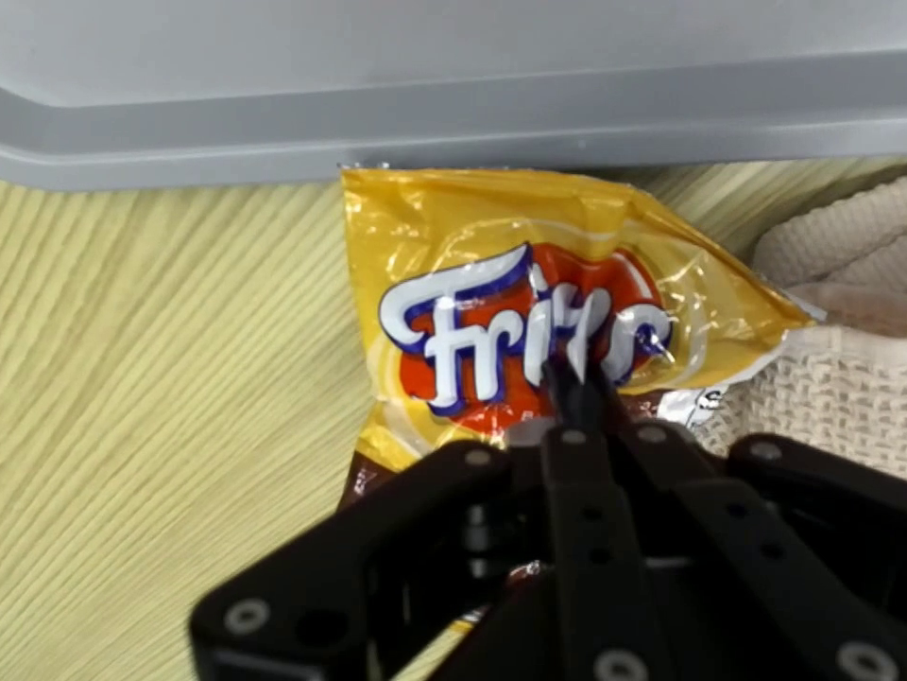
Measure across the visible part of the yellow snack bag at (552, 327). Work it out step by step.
Real size ~ 10.7 cm
Endpoints: (361, 331), (811, 323)
Size in pixels = sqrt((811 - 361)**2 + (331 - 323)**2) = 450 px
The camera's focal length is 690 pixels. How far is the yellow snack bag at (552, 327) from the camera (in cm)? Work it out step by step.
Depth = focal length * real size / size in pixels = 690 * 10.7 / 450 = 16.4 cm
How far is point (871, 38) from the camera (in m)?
0.166
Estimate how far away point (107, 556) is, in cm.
34.0
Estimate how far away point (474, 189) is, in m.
0.160
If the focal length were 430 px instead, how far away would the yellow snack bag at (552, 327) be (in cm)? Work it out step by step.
Depth = focal length * real size / size in pixels = 430 * 10.7 / 450 = 10.2 cm
